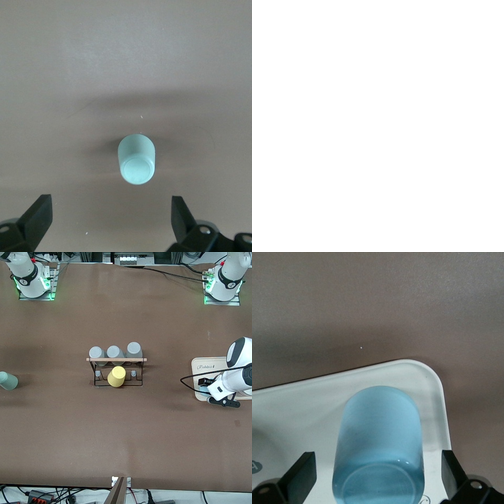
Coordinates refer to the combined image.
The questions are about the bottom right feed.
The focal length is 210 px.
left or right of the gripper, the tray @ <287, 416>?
left
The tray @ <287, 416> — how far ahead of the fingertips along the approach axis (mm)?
36
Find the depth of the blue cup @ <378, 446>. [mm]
123
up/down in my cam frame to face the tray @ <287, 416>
up
